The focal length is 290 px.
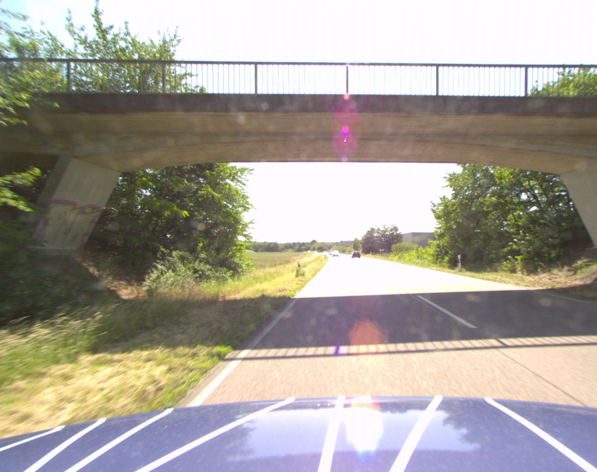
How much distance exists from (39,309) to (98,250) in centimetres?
796

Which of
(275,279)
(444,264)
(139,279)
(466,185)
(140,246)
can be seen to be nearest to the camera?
(139,279)

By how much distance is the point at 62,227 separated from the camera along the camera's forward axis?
37.7ft

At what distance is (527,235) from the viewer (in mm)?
13229

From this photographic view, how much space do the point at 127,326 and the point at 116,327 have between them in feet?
2.52

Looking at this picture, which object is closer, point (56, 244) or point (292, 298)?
point (292, 298)

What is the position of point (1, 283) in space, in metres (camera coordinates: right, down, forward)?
(-6.06, 1.03, 6.98)

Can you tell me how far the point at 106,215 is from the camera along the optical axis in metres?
14.4

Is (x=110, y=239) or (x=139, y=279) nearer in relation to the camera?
(x=139, y=279)

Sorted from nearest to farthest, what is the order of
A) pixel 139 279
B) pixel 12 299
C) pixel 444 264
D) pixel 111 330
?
1. pixel 111 330
2. pixel 12 299
3. pixel 139 279
4. pixel 444 264

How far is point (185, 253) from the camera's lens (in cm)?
1584

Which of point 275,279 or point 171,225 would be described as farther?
point 275,279

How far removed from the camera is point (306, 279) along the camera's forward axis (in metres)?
16.0

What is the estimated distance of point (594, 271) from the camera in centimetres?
895

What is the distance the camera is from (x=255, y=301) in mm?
9719

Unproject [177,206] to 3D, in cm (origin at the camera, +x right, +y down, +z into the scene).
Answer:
(-663, -161, 1768)

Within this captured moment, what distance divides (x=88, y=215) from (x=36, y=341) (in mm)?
8482

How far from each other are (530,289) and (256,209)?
16.2 m

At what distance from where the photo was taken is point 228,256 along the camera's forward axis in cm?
1589

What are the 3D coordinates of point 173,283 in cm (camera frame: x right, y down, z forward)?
(-475, 188, 1204)

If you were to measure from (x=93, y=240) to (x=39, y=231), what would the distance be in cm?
360

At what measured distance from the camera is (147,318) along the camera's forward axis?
6265 mm

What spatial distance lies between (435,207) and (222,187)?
18099mm
